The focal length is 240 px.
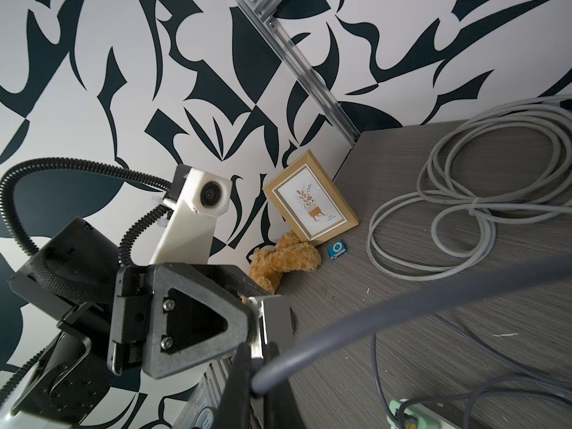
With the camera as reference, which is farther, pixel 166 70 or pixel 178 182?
pixel 166 70

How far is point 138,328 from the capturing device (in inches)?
5.56

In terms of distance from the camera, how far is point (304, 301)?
568 millimetres

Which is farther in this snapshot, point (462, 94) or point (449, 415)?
point (462, 94)

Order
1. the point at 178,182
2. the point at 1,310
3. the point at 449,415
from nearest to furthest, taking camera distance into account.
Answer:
the point at 178,182
the point at 449,415
the point at 1,310

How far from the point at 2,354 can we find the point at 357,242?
76.2cm

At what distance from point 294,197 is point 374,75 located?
312mm

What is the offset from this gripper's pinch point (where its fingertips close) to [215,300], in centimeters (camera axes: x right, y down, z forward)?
(-3.0, -0.7, 3.6)

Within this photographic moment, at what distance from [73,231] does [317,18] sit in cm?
57.4

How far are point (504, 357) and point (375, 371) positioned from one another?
6.38 inches

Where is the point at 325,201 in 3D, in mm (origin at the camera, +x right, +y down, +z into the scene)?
(86, -28, 567)

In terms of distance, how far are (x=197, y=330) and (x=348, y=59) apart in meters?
0.611

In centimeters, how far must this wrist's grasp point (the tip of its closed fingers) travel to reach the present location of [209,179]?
11.9

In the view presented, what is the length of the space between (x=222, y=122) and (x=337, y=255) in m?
0.402

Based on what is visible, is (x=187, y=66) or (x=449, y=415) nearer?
(x=449, y=415)

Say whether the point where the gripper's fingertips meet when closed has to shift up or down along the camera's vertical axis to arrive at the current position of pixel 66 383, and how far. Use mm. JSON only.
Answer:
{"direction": "down", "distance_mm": 87}

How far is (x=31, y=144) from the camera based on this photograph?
15.33 inches

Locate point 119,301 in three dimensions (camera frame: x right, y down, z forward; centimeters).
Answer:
(-10.4, 5.1, 13.9)

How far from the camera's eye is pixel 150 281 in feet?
0.482

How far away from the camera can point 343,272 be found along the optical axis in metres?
0.535

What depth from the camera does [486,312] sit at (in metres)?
0.355

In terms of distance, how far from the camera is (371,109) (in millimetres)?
665

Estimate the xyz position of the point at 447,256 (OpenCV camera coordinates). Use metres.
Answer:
(0.256, 0.064, 0.416)

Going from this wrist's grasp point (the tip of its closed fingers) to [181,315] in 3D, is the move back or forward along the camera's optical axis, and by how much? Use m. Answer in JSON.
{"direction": "forward", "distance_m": 0.051}

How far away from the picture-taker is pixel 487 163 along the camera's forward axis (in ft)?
1.471

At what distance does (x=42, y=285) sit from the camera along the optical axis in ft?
0.537

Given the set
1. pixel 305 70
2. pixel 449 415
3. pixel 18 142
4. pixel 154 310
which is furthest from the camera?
pixel 305 70
